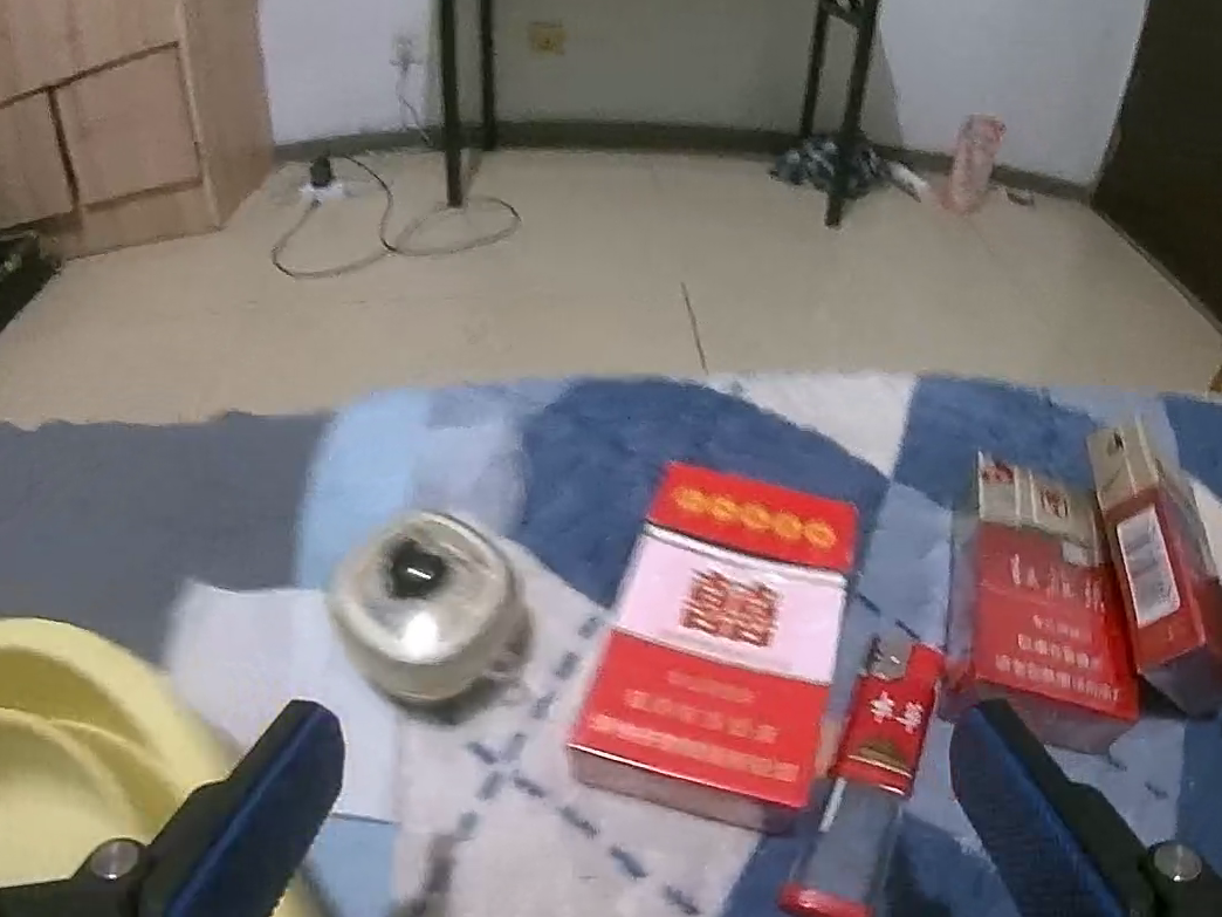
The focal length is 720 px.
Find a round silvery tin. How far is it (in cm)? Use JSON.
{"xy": [428, 603], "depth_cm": 16.1}
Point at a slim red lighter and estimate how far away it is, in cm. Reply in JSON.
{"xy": [869, 765], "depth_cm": 15.9}
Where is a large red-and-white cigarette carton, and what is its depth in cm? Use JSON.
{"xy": [711, 637], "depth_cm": 16.7}
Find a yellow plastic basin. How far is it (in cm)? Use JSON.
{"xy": [64, 784], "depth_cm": 12.9}
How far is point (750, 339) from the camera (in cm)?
112.7
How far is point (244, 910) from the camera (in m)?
0.067
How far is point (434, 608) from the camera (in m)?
0.161
